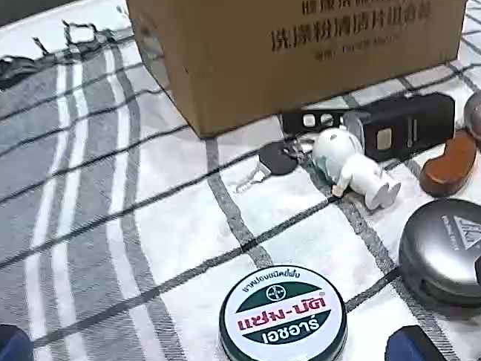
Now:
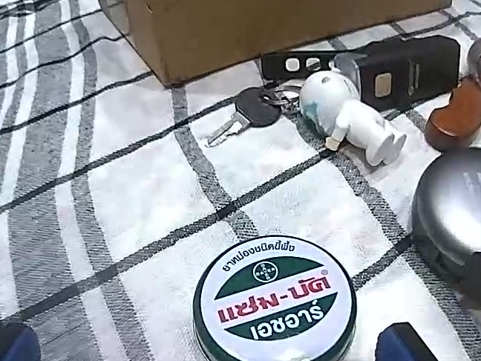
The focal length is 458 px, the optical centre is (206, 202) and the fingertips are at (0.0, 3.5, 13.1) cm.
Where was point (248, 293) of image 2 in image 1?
[261, 309]
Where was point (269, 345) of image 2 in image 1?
[276, 348]
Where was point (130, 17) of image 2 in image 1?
[169, 73]
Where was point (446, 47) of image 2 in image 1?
[443, 104]
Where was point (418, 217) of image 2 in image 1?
[404, 253]
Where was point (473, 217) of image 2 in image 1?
[451, 251]
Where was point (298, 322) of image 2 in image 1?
[299, 331]
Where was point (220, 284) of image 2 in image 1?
[240, 302]
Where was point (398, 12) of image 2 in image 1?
[406, 68]
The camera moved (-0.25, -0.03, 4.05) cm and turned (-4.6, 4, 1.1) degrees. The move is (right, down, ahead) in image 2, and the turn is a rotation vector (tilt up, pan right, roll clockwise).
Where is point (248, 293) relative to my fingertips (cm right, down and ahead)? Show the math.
Same point in image 1: (261, 309)
Lens distortion: small
Corrected for the turn = (261, 309) rotated by (4.6, -4, -1.1) degrees = (230, 270)
Shift in y = 270 - 293 = -23 px
Pixels from centre = 270 - 202 = 68 px
Depth = (focal length · move down - pixels from centre · move ahead) / shift = (458 · (-0.03) - 68 · 4.05) / (-23) = (-13.74 - 275.4) / (-23) = -289.14 / (-23) = 12.6 cm
Right of the camera = (x - centre x) · depth / focal length = (248 - 206) · 12.6 / 458 = 1.2 cm
Down from the camera = (y - centre y) · depth / focal length = (293 - 202) · 12.6 / 458 = 2.5 cm
From the fingertips = (right, down, depth) - fingertips = (1.2, 2.5, 12.6) - (0.0, 3.5, 13.1) = (1.2, -1.0, -0.5) cm
Between the fingers? maybe
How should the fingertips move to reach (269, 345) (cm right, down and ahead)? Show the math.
Same point in image 1: (276, 348)
Lens distortion: small
Corrected for the turn = (276, 348) rotated by (4.6, -4, -1.1) degrees = (245, 306)
Shift in y = 306 - 345 = -39 px
Pixels from centre = 306 - 202 = 104 px
Depth = (focal length · move down - pixels from centre · move ahead) / shift = (458 · (-0.03) - 104 · 4.05) / (-39) = (-13.74 - 421.2) / (-39) = -434.94 / (-39) = 11.2 cm
Right of the camera = (x - centre x) · depth / focal length = (269 - 206) · 11.2 / 458 = 1.5 cm
Down from the camera = (y - centre y) · depth / focal length = (345 - 202) · 11.2 / 458 = 3.5 cm
From the fingertips = (right, down, depth) - fingertips = (1.5, 3.5, 11.2) - (0.0, 3.5, 13.1) = (1.5, 0.0, -1.9) cm
Between the fingers? yes
